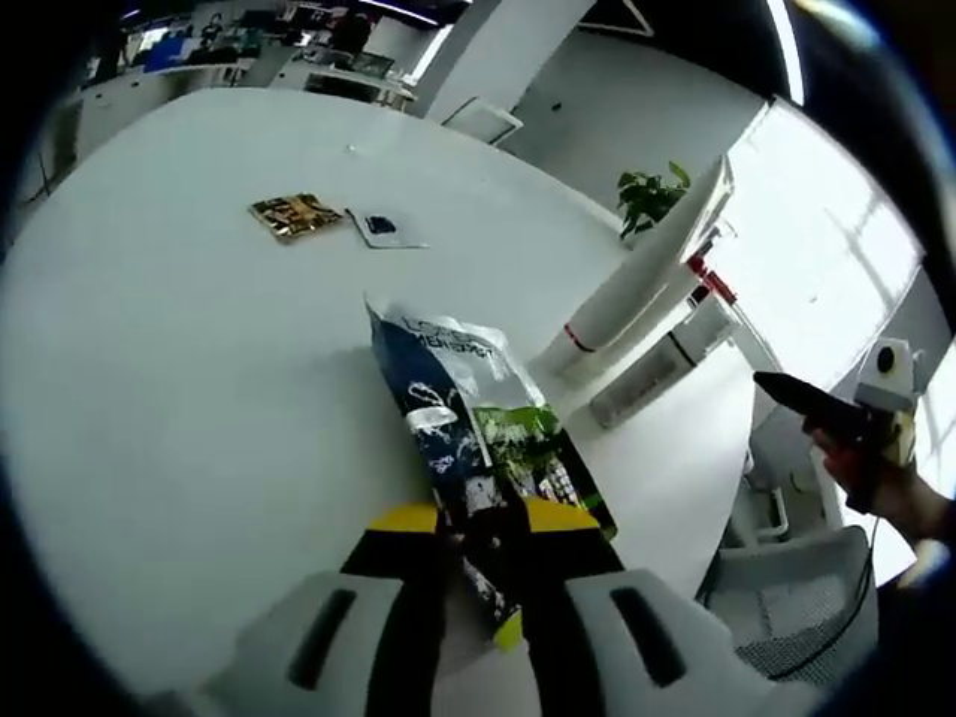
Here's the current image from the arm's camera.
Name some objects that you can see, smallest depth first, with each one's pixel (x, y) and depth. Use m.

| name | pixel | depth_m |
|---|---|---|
| white cylindrical bottle | [684, 347] | 0.162 |
| white cylindrical bottle | [641, 278] | 0.166 |
| gold snack packet | [290, 218] | 0.188 |
| green potted plant | [646, 199] | 0.785 |

